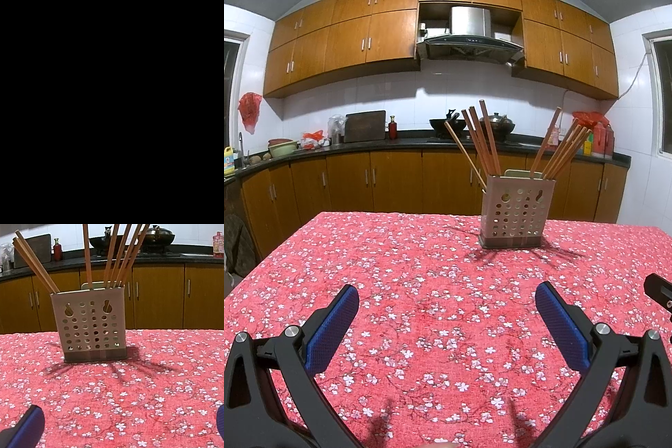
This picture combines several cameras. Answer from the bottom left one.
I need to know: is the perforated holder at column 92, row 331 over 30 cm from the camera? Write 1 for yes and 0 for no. 1
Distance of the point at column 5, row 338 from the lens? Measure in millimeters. 567
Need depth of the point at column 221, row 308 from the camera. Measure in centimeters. 148
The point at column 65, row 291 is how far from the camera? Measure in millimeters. 1515
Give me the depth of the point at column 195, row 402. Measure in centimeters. 28
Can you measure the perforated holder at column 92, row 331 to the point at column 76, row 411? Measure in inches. 6
